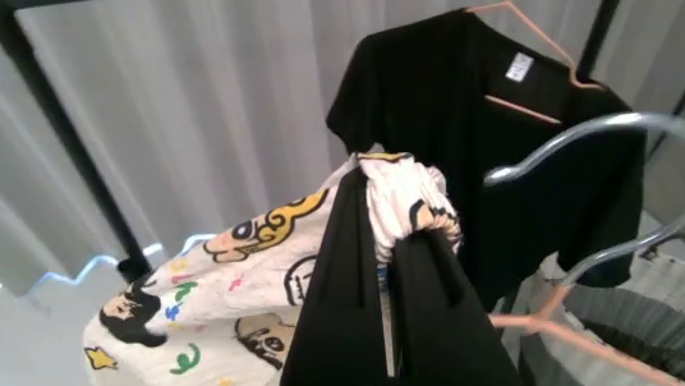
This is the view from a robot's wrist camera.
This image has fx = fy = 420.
Comparing how far the point at column 527, row 350 and the point at column 77, row 377 are from the camera, the farther is the point at column 77, row 377.
Comparing the point at column 185, row 13 with the point at column 578, row 219, the object at greater depth is the point at column 185, row 13.
From the lens, the point at column 344, row 17 is about 107.9 centimetres away.
The distance from the camera to the point at column 30, row 253 comes out to 133.2 centimetres.
Measured point to point, the point at column 35, row 141 and the point at column 578, row 219 are 127.5 centimetres apart.
Relative to the camera, the point at column 35, row 141 sits at a depth of 109.8 centimetres.
